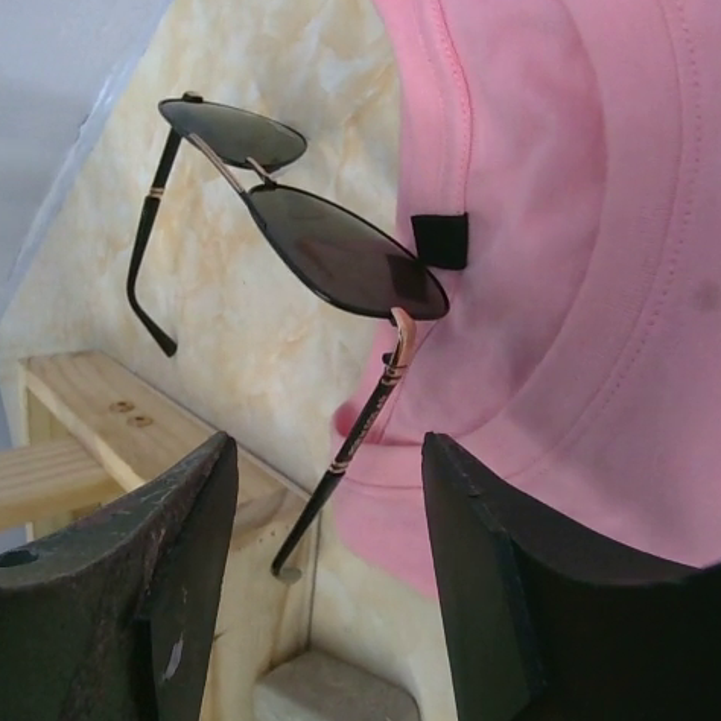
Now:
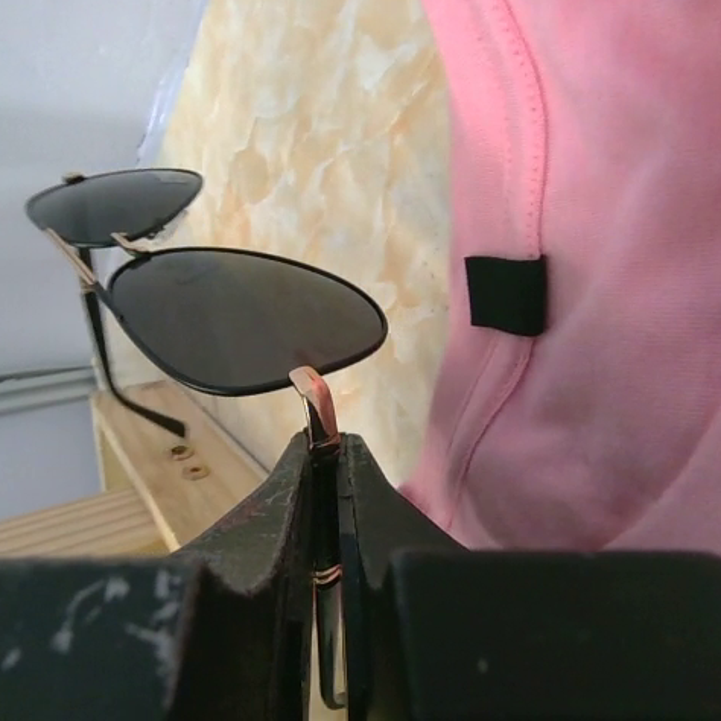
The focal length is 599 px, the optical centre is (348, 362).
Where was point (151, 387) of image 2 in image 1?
[78, 355]
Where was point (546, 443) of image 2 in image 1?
[467, 343]
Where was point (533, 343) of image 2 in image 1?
[458, 274]
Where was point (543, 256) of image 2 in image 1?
[466, 213]
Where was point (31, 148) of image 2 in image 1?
out of view
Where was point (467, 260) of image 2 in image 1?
[413, 218]
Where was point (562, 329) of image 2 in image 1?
[477, 263]
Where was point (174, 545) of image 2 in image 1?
[128, 477]
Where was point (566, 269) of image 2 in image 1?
[481, 222]
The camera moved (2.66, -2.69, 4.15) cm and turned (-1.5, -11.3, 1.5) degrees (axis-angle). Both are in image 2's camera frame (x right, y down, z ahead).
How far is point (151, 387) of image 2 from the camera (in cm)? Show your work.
Match in image 1: (78, 355)
Lens distortion: small
Without the rotation = (78, 355) rotated by (1.5, 11.3, -1.5) degrees = (210, 345)
Shift in x = 210 - 151 = 59 px
Pixels from centre = 210 - 348 = -138 px
Depth = (focal length * move right - pixels from centre * move ahead) / shift = (599 * 2.66 - (-138) * 4.15) / 59 = (1593.34 - (-572.7)) / 59 = 2166.04 / 59 = 36.7 cm
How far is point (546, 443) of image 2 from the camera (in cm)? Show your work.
Match in image 1: (467, 343)
Lens distortion: small
Without the rotation = (467, 343) rotated by (1.5, 11.3, -1.5) degrees = (596, 321)
Shift in y = 321 - 443 = -122 px
Pixels from centre = 321 - 362 = -41 px
Depth = (focal length * move down - pixels from centre * move ahead) / shift = (599 * (-2.69) - (-41) * 4.15) / (-122) = (-1611.31 - (-170.15)) / (-122) = -1441.16 / (-122) = 11.8 cm
